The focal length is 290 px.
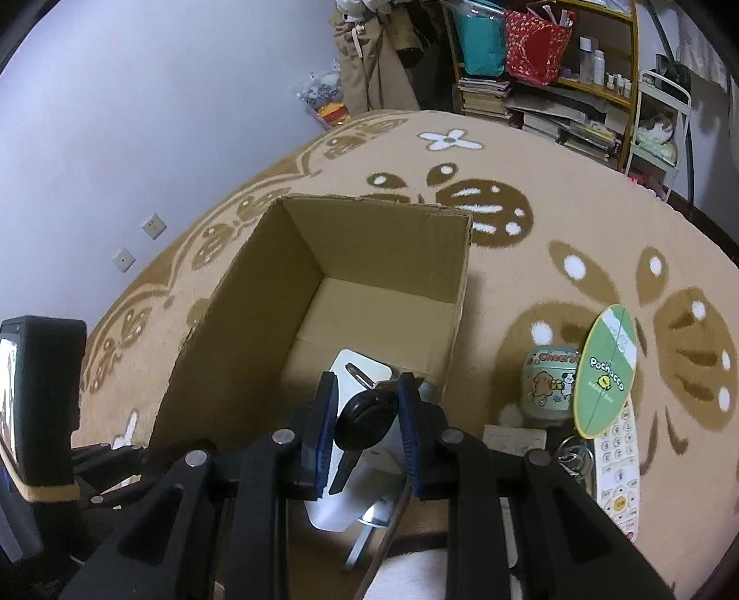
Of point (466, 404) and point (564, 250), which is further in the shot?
point (564, 250)

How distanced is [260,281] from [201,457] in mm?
156

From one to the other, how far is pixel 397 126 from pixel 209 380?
0.514 metres

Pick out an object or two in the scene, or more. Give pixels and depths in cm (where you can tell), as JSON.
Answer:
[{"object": "black-headed key", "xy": [367, 413], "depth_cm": 10.9}, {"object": "small cartoon jar", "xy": [549, 389], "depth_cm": 16.5}, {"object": "key ring", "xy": [574, 455]}, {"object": "green oval Pochacco card", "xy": [607, 371], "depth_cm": 15.6}, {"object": "white remote", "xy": [616, 474]}, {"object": "small flat box", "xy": [513, 436], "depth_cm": 16.9}]

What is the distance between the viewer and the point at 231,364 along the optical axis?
0.187 metres

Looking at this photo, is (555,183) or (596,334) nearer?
(596,334)

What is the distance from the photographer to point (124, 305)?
401 millimetres

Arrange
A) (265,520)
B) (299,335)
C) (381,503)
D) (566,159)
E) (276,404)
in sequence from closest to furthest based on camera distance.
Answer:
(265,520)
(381,503)
(276,404)
(299,335)
(566,159)

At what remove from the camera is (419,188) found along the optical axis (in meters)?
0.331

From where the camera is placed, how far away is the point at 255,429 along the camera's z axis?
0.713 ft

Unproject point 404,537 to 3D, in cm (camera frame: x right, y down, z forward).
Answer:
(2.6, 17.2, 15.8)

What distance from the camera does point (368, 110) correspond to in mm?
1031

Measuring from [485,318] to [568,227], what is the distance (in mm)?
154

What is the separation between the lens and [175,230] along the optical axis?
103.0cm

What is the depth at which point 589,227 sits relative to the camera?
250 millimetres

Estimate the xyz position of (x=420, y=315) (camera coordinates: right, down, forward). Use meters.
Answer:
(0.044, 0.013, 0.247)

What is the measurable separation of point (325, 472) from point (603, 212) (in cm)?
38.3

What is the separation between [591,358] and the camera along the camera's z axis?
16.4 centimetres
